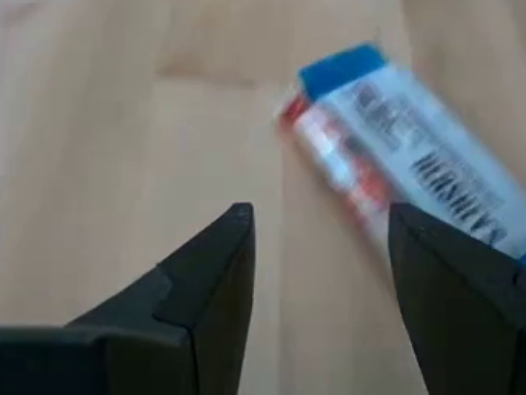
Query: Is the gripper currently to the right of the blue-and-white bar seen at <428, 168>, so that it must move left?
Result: No.
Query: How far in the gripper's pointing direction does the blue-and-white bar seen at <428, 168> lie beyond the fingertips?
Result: The gripper's remaining advance to be level with the blue-and-white bar seen at <428, 168> is 3cm.
